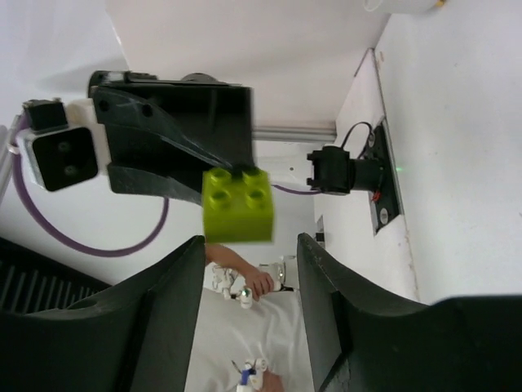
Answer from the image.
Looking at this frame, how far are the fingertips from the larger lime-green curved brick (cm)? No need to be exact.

2 cm.

